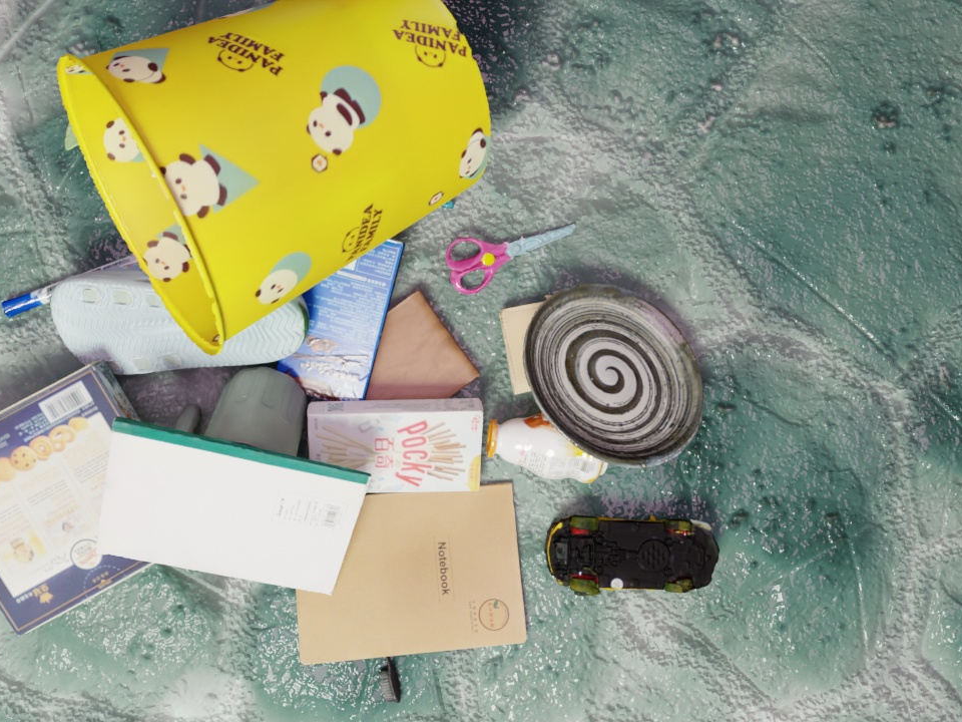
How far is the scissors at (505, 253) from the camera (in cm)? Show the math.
Opposite edges: (447, 246), (573, 231)
Real span across the view: about 12.1 cm
Span in pixels = sqrt((573 - 447)^2 + (246 - 231)^2) = 127 px
Focal length: about 920 px
Depth = focal length * real span / span in pixels = 920 * 12.1 / 127 = 87.7 cm
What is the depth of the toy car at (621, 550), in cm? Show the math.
Opposite edges: (545, 553), (719, 553)
Real span across the view: about 16.0 cm
Span in pixels = 719 - 545 = 174 px
Depth = focal length * real span / span in pixels = 920 * 16.0 / 174 = 84.6 cm
